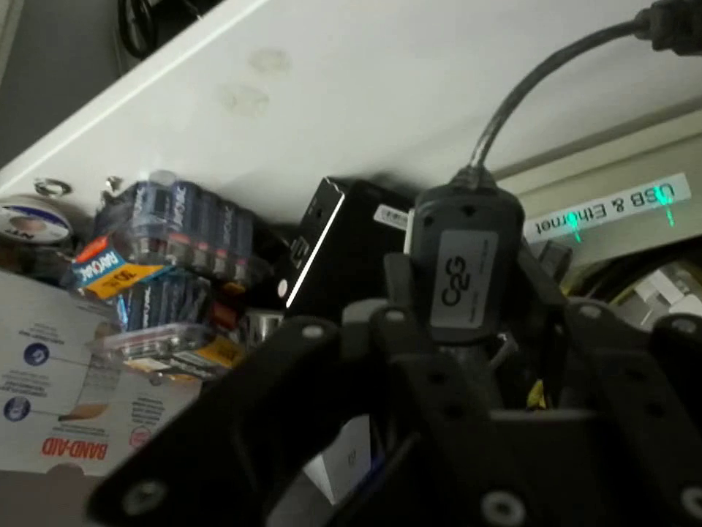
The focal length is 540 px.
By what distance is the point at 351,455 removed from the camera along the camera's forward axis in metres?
0.395

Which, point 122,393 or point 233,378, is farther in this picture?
point 122,393

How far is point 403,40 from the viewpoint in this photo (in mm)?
226

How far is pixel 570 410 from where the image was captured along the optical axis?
0.096 m

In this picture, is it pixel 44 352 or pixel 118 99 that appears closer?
pixel 118 99

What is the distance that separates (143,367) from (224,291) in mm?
63

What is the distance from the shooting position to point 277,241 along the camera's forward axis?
322 millimetres

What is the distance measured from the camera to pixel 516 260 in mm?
158

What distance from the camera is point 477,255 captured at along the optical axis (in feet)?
0.501

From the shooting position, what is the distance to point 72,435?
32.0 centimetres

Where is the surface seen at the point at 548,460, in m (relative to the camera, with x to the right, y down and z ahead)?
(0.031, 0.031, 0.083)

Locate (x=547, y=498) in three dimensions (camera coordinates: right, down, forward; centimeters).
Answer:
(2.8, 3.4, 7.6)

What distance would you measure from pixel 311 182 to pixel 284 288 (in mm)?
59

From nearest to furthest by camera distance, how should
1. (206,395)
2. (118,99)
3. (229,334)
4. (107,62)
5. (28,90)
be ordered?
(206,395) → (118,99) → (229,334) → (28,90) → (107,62)

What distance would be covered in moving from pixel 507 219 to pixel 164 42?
0.414m

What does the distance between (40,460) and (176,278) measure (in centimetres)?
13.2

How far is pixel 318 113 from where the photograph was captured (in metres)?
0.257

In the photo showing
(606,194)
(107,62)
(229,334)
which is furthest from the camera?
(107,62)

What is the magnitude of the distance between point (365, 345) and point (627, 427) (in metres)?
0.059

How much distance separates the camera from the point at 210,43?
22.5cm

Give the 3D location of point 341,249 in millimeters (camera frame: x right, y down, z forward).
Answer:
(-5, -7, 279)

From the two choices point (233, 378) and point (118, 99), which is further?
point (118, 99)

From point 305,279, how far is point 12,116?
0.829 feet
